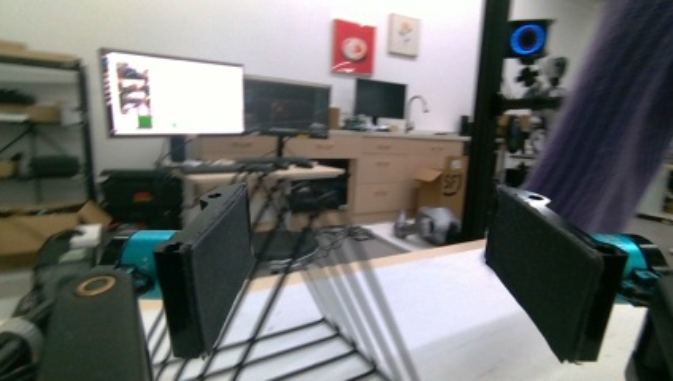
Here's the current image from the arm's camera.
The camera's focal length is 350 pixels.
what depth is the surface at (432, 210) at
The camera's distance to the surface at (432, 210) comes out to 2.60 metres.
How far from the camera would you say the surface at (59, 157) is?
The scene depth at the surface at (59, 157) is 2.40 metres.
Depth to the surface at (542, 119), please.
The surface at (542, 119) has a depth from the camera of 3.35 metres.
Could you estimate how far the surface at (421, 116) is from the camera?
Relative to the camera, the surface at (421, 116) sits at a depth of 4.11 metres.
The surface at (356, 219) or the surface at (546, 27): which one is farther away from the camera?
Ranking the surface at (356, 219) and the surface at (546, 27) by depth, the farther comes out as the surface at (356, 219).
